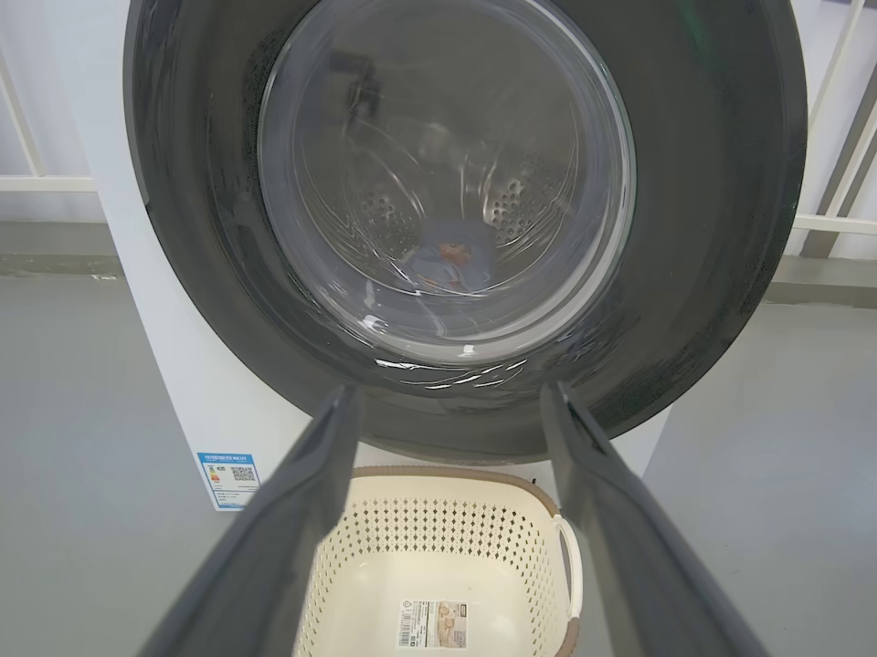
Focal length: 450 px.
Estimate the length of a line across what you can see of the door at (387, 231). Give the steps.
Physical size ≈ 43.1 cm
Edge pixels: (155, 231), (790, 231)
Size in the image = 790 - 155 = 635 px
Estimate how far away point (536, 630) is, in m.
0.45
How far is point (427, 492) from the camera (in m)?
0.51
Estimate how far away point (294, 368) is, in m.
0.40
